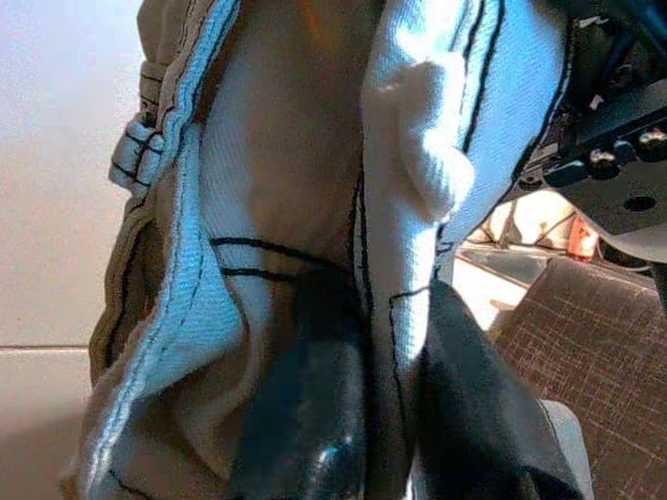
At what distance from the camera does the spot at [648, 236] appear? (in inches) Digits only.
4.6
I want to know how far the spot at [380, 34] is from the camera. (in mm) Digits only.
64
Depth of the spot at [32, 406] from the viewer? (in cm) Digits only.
26.6
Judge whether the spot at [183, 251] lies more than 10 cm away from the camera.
no
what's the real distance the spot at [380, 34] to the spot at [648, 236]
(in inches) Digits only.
3.7
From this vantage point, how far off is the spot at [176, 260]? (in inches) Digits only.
3.3
